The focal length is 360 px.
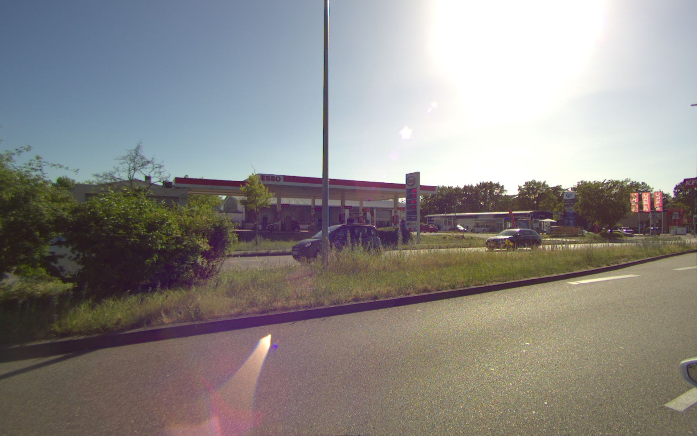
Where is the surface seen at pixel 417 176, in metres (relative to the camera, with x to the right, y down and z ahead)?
(6.20, -3.92, 33.34)

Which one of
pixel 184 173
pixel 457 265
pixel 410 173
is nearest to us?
pixel 457 265

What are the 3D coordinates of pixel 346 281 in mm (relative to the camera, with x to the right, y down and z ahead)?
(-80, 1097, 6756)

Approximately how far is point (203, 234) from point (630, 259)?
1516cm

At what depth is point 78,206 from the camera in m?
5.50

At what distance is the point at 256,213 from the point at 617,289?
42.7 m

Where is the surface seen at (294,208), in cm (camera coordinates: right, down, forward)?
(-973, -196, 6107)

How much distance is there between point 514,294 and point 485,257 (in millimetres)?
2632

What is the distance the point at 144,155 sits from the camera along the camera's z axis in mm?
22278

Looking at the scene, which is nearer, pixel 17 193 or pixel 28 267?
pixel 17 193

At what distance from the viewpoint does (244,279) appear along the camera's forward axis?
267 inches

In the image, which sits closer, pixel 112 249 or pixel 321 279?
pixel 112 249

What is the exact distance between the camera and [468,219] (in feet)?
256

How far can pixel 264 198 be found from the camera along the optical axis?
25.9 metres

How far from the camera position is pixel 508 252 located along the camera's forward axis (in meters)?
12.0

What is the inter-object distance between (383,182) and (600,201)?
33.0 meters

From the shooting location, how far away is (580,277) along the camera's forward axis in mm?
9355

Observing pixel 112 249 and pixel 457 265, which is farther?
pixel 457 265

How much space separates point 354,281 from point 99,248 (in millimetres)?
4217

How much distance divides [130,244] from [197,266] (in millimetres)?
1350

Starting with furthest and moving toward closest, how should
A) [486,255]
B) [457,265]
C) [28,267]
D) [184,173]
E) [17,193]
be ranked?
[184,173]
[486,255]
[457,265]
[28,267]
[17,193]

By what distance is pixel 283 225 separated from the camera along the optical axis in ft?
129

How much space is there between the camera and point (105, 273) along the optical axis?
5286mm
